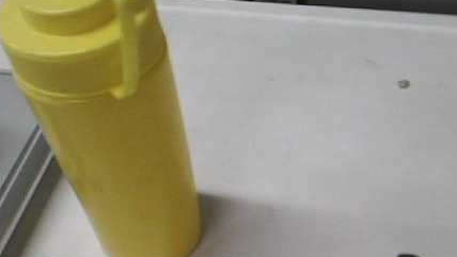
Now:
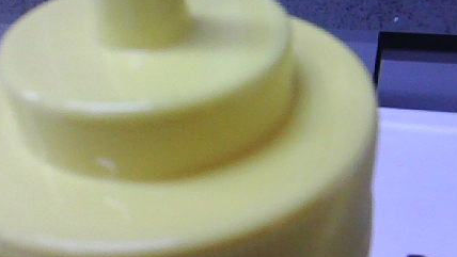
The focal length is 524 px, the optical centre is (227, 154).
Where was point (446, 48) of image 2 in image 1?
out of view
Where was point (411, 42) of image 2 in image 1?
out of view
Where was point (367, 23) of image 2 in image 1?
out of view
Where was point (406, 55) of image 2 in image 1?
out of view
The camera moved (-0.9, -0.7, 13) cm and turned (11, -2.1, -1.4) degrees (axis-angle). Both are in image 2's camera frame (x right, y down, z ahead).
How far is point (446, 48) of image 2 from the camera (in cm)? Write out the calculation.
Same point in image 1: out of view, so can't triangulate
Estimated depth ~ 33.8 cm
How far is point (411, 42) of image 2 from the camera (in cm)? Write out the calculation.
Same point in image 1: out of view, so can't triangulate
Estimated depth ~ 34.1 cm
